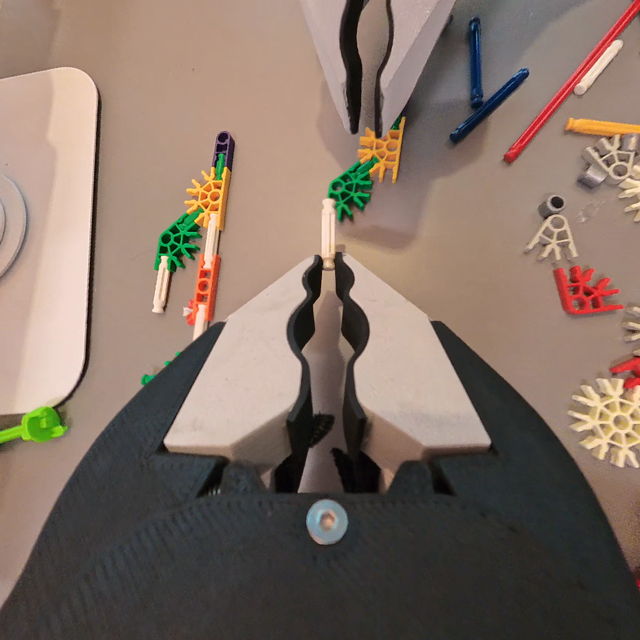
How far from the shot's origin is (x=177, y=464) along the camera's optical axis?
6.4 centimetres

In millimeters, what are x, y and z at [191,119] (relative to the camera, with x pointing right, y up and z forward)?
(-82, 129, 204)

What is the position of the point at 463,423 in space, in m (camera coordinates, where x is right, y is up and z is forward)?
(0.029, -0.021, 0.068)

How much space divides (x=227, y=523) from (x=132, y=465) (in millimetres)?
24

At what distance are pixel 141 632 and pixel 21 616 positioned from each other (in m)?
0.019

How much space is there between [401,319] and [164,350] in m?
0.151

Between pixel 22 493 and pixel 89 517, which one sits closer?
pixel 89 517

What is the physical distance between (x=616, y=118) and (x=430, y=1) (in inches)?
5.35

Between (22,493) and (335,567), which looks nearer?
(335,567)

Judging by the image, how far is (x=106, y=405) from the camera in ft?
0.646

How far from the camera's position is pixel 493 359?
0.165 meters

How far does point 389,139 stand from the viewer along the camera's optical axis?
0.579ft

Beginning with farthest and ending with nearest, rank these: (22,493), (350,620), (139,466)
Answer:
1. (22,493)
2. (139,466)
3. (350,620)

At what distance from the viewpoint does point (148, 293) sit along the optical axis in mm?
199

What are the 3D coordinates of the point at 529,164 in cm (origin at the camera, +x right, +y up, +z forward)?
(11.4, 8.5, 16.8)

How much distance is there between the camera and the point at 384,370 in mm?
80

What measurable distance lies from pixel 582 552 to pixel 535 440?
1.8 cm

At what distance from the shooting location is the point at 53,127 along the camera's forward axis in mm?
216

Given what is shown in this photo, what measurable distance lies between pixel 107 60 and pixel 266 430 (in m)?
0.287

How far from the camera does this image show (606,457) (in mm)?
153

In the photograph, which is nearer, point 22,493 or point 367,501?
point 367,501

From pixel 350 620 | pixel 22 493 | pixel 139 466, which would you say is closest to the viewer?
pixel 350 620

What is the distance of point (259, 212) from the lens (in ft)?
0.630
